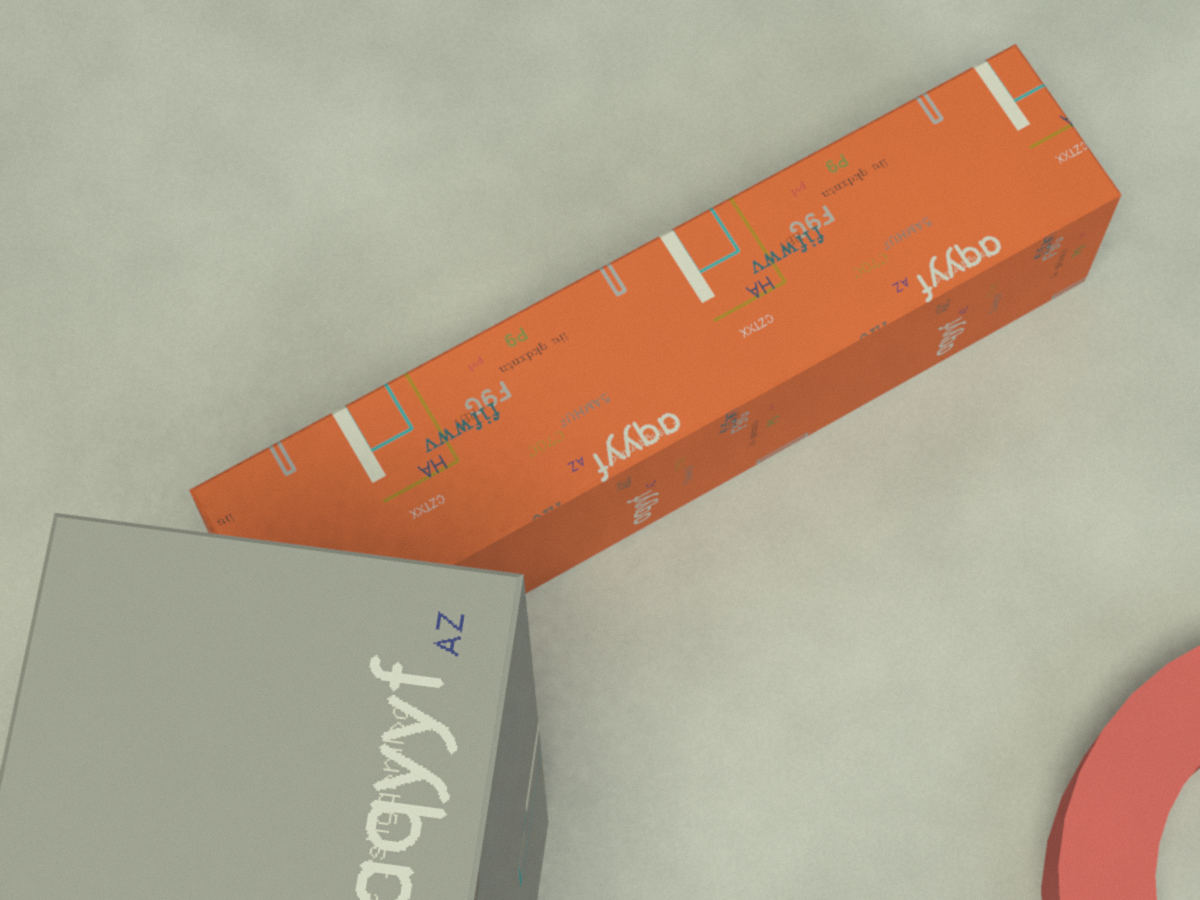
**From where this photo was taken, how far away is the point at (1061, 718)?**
59.5 cm

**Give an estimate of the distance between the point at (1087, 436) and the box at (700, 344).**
10.0 cm

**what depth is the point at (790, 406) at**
58.6 cm

